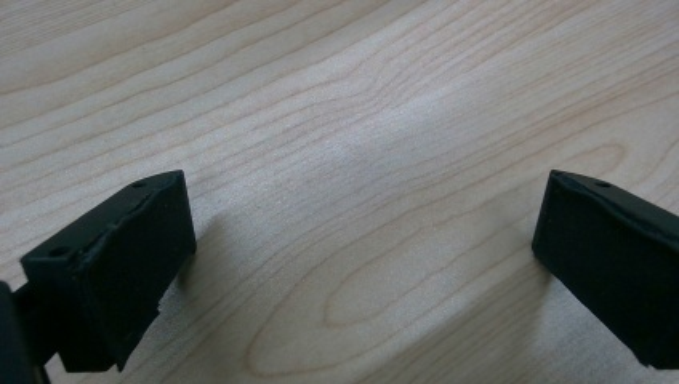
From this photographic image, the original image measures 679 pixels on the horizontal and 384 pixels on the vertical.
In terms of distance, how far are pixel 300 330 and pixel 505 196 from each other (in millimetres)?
71

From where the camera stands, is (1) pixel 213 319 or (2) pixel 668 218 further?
(1) pixel 213 319

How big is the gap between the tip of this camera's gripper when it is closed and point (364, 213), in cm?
1.1

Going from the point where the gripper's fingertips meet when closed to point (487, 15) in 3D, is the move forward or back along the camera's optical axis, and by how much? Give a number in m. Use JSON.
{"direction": "forward", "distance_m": 0.018}

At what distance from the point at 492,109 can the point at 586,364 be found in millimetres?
77

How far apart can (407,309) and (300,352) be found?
30mm

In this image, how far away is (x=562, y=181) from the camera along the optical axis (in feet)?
0.25

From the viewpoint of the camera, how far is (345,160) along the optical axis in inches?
4.24

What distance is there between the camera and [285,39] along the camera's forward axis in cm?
12.4

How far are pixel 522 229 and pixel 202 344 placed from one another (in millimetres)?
93

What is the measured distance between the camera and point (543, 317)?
3.60 inches

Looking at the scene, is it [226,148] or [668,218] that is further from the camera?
[226,148]

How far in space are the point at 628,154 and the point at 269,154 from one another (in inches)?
4.45

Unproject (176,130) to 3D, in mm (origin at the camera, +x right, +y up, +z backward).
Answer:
(-52, 20, -111)

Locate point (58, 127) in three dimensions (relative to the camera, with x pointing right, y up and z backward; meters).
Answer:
(-0.091, 0.021, -0.111)

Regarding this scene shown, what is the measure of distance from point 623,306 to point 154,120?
0.13 meters

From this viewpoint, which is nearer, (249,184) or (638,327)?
(638,327)

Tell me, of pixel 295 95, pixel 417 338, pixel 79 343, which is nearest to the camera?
pixel 79 343

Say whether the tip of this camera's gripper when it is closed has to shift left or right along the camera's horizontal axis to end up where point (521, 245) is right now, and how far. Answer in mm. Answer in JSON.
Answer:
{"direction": "right", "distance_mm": 42}

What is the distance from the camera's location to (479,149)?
0.359 ft

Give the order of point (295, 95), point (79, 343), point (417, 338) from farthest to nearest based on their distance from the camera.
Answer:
point (295, 95)
point (417, 338)
point (79, 343)

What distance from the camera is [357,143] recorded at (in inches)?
4.33

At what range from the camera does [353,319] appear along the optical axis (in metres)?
0.09

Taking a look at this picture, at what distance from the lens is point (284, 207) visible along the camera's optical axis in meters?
0.10

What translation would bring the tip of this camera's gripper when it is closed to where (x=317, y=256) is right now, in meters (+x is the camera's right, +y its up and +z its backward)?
(-0.016, -0.016, 0.014)

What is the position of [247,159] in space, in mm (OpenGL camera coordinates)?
(-29, 10, -108)

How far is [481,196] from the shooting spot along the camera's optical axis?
4.09 inches
